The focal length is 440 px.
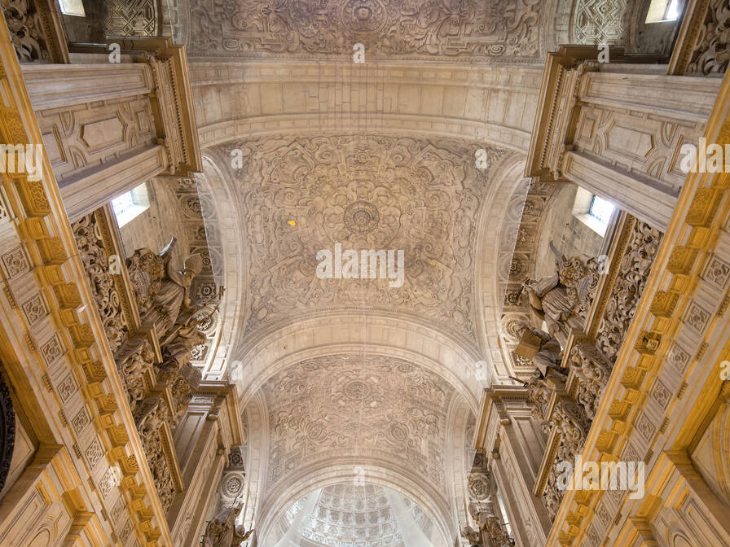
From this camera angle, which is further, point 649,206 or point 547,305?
point 547,305

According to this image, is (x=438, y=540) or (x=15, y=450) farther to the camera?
(x=438, y=540)

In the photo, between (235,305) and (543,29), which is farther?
(235,305)

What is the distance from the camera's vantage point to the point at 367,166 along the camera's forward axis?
12.6 m

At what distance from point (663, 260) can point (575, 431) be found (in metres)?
3.46

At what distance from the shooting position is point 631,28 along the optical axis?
795cm

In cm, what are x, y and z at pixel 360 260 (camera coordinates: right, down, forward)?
(-15, -35, 1387)

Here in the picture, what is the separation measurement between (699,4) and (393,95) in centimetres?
671

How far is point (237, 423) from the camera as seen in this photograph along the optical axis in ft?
37.1

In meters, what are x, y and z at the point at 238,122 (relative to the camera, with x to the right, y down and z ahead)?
(-2.89, -3.40, 10.31)

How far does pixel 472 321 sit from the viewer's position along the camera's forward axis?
12.7 m

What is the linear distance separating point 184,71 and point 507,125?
20.3 feet

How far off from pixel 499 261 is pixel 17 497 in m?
11.0

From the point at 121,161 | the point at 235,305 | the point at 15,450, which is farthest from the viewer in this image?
the point at 235,305

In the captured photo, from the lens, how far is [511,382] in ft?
37.1

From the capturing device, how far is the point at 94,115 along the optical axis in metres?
5.50

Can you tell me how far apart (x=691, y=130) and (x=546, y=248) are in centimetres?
675

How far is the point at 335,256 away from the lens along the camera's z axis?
13808 millimetres

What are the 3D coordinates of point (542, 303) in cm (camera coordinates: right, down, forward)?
(348, 61, 875)

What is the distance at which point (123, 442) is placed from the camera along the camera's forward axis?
604 centimetres

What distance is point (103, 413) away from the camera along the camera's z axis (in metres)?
5.77

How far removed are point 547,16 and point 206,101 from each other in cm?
687

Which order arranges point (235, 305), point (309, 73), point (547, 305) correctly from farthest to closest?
1. point (235, 305)
2. point (309, 73)
3. point (547, 305)
